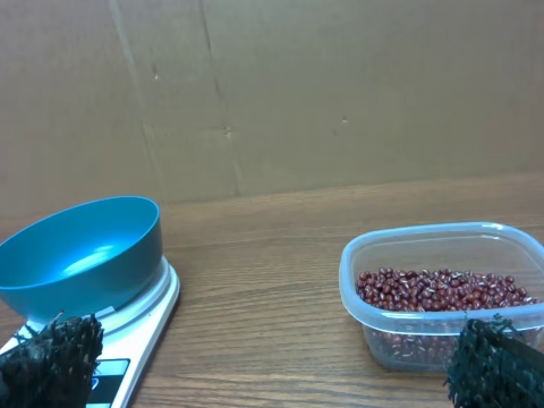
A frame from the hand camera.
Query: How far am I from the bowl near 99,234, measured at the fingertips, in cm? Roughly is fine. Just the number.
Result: 41
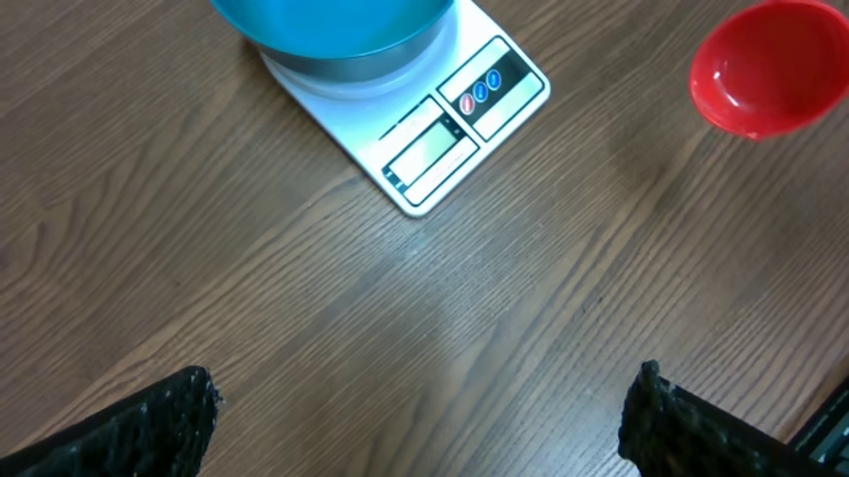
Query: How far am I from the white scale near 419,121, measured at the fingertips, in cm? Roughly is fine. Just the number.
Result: 25
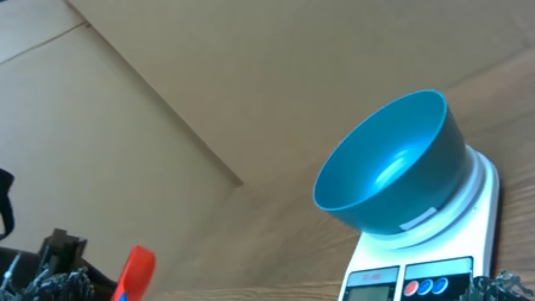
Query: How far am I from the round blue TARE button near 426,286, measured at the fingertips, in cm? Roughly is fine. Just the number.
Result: 27
